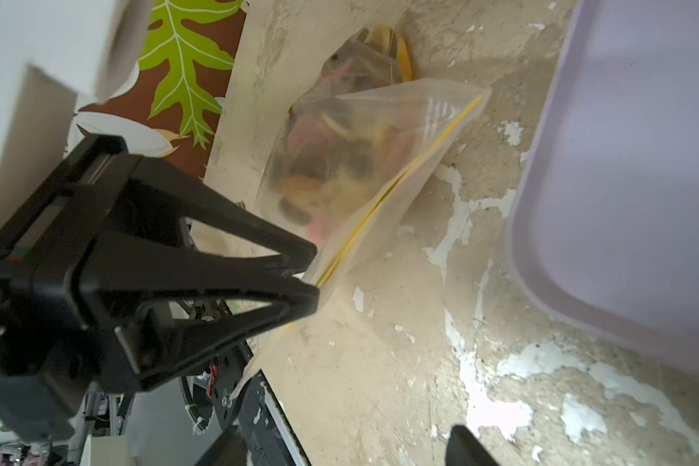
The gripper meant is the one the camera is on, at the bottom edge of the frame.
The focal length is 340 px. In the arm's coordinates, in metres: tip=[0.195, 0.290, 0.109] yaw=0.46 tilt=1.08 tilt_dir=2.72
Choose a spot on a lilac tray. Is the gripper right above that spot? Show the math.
Lilac tray: at (672, 218)
Where the gripper would land: (512, 412)
Gap right in the picture ≈ 0.069 m
Gap up in the picture ≈ 0.067 m
Picture right, in the arm's axes = (cos(yaw), sin(yaw)) = (cos(0.46), sin(0.46)) = (0.896, 0.444)
Picture up, in the arm's axes = (-sin(yaw), cos(yaw)) = (-0.444, 0.896)
Move = gap right * picture right + gap up * picture up = 0.069 * (0.896, 0.444) + 0.067 * (-0.444, 0.896) = (0.032, 0.091) m
New position = tip + move = (0.195, 0.290) + (0.032, 0.091) = (0.227, 0.381) m
Length of the move = sqrt(0.032^2 + 0.091^2) = 0.096 m
Lined up (within 0.02 m)? 0.096 >= 0.02, so no
